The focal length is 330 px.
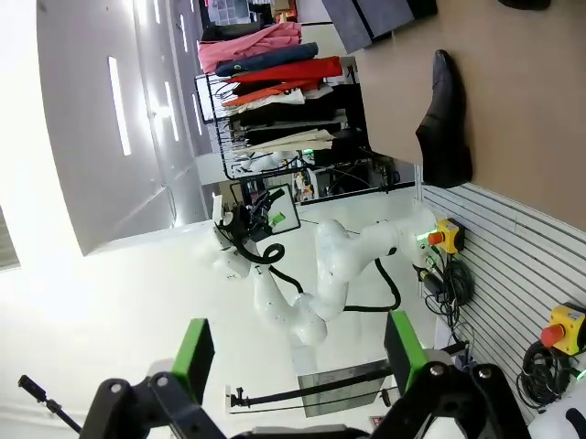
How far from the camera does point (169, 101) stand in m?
4.72

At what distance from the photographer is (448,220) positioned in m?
0.93

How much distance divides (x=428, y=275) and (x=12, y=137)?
2418 mm

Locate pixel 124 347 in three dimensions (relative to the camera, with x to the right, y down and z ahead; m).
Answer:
(-1.067, 0.785, 1.815)

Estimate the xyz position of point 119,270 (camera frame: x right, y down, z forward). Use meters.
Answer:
(-0.987, 0.263, 1.705)

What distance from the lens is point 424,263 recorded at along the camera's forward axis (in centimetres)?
105.8

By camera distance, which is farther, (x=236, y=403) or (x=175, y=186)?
(x=175, y=186)

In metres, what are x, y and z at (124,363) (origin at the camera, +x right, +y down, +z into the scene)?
(-1.092, 0.909, 1.840)

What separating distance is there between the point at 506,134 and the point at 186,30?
739.4 cm

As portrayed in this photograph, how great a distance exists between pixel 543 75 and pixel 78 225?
2.35 m

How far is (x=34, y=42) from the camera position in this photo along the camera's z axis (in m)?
1.38

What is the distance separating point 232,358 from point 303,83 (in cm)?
180.8

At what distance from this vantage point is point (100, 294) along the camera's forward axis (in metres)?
1.71

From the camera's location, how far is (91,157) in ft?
7.21

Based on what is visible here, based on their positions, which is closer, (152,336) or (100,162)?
(152,336)

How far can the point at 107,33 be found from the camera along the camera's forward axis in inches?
100.61

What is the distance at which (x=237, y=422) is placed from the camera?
2022mm

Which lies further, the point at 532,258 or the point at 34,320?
the point at 34,320

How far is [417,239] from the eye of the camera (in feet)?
3.31

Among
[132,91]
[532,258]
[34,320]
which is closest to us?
[532,258]

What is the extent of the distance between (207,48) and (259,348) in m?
2.08

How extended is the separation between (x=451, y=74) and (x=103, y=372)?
2.40 m

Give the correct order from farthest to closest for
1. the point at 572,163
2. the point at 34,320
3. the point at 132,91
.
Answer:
the point at 132,91 > the point at 34,320 > the point at 572,163
